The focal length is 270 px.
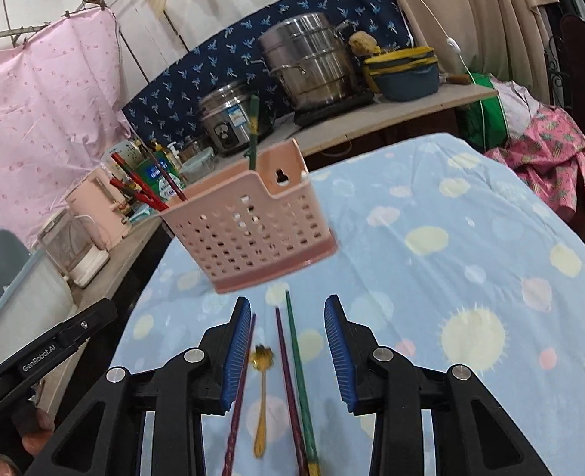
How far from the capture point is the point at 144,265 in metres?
0.737

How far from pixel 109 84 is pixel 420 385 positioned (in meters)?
1.548

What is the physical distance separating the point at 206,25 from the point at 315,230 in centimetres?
128.1

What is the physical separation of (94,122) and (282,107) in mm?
914

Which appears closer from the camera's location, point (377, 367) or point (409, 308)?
point (377, 367)

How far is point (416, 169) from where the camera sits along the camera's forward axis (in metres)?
0.412

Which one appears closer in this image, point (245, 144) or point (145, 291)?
point (145, 291)

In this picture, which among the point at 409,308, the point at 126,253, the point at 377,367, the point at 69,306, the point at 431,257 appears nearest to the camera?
the point at 377,367

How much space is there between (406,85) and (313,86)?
0.290 meters

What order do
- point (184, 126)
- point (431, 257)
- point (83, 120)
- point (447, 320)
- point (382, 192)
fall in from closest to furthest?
1. point (447, 320)
2. point (431, 257)
3. point (382, 192)
4. point (83, 120)
5. point (184, 126)

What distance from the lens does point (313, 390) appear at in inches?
8.20

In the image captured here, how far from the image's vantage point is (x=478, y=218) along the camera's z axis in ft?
0.886

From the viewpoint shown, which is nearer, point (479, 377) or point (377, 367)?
point (377, 367)

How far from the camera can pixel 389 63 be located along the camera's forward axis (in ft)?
1.945

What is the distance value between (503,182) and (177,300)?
53.4 cm

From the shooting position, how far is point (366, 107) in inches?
30.31

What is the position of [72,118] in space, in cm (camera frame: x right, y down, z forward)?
(-97.8, -53.7, 79.3)

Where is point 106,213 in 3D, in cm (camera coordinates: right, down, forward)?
(-58.7, -7.7, 69.5)

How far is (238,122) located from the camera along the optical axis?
897mm

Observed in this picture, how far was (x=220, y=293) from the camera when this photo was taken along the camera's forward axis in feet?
1.217

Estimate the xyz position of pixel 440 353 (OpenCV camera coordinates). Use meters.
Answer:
(0.124, 0.096, 0.183)

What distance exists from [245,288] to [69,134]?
112.5 centimetres

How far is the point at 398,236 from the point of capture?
312 millimetres
